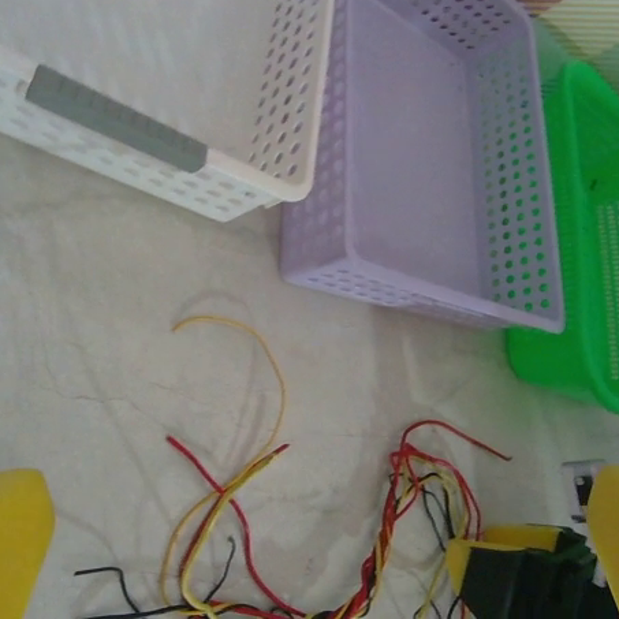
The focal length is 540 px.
How far past the fingertips, in the pointing direction, is the white basket at x=211, y=48? (in meters) 0.348
how far sideways is the purple basket at x=424, y=216 from the tool tip
(in meters) 0.101 to the right
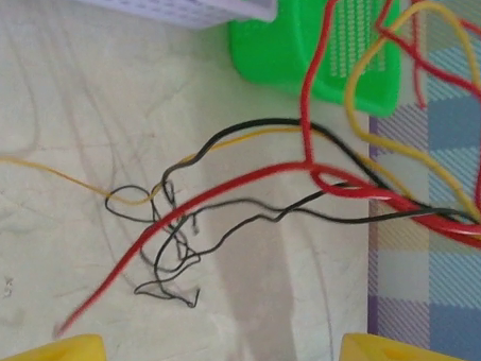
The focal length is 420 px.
How far past the fingertips, in the pointing direction, is the green basket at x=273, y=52? (in meters) 0.321
how far sideways is the green basket from the tool tip
(in meters) 0.048 to the right
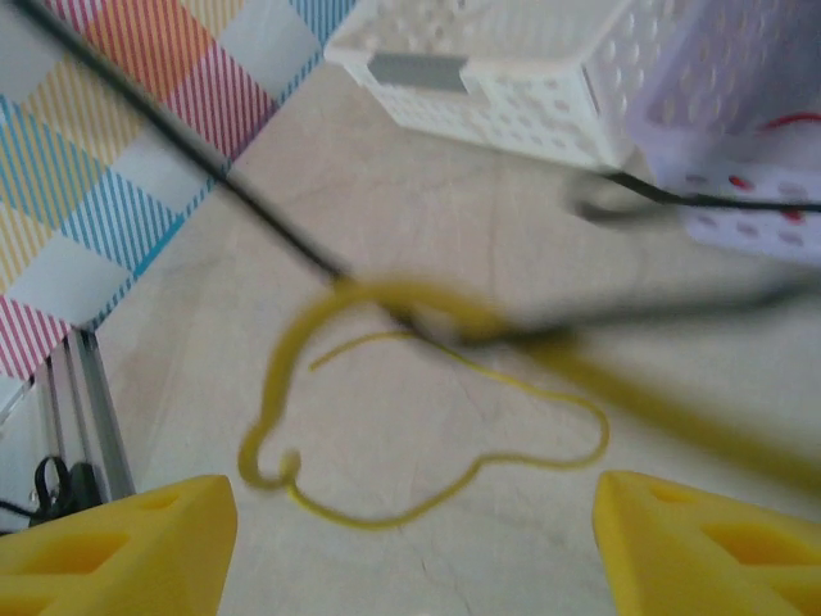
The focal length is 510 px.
How far past the fingertips, in the pointing direction, is the grey label? (in meters) 0.249
how far sideways is the white basket at x=534, y=77 from the tool tip
(in meters) 0.054 to the right
